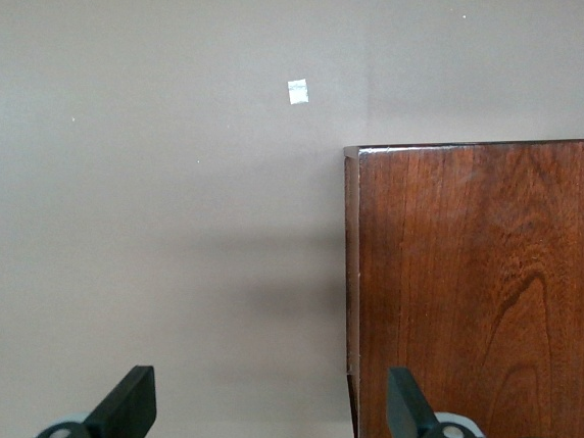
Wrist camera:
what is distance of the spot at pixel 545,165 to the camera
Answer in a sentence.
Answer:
The depth of the spot at pixel 545,165 is 0.325 metres.
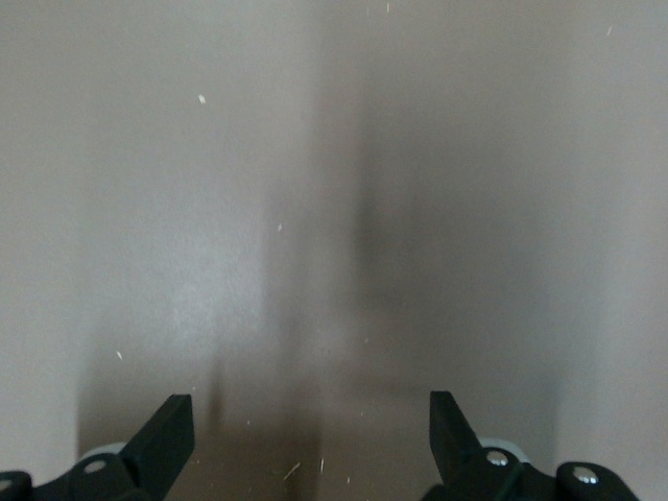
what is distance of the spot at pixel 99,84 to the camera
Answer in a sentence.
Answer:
The depth of the spot at pixel 99,84 is 0.267 metres.
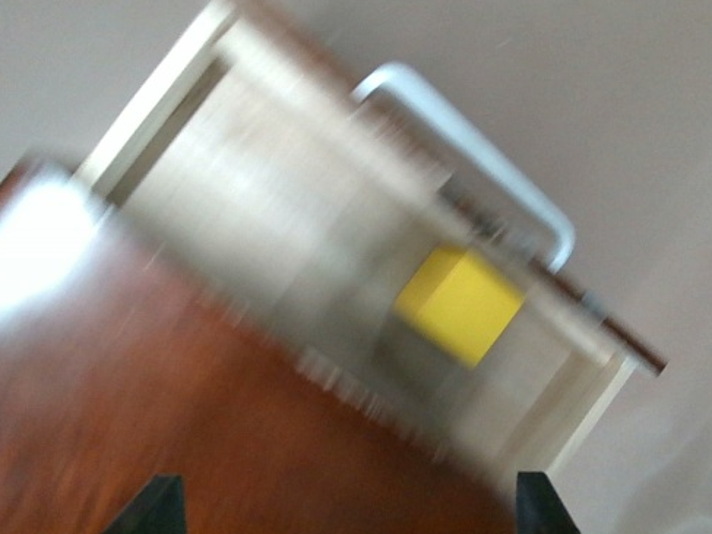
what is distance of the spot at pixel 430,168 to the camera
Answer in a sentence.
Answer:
The depth of the spot at pixel 430,168 is 0.305 metres.
